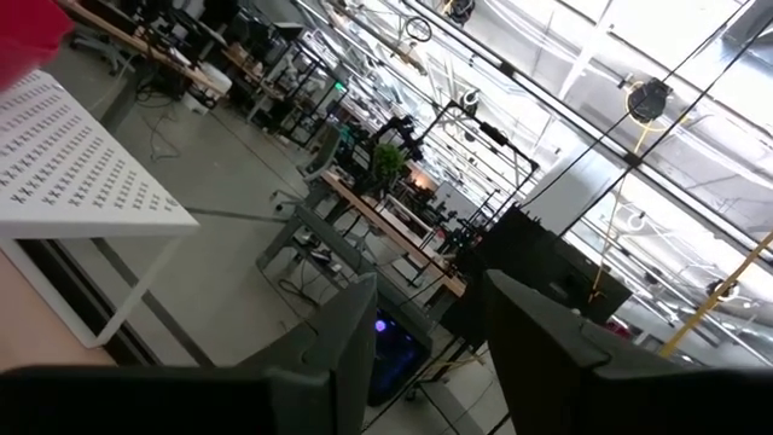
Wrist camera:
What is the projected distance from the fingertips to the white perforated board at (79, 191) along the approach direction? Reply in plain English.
158 mm.
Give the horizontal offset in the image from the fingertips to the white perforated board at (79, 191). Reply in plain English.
Close to 223 mm left.
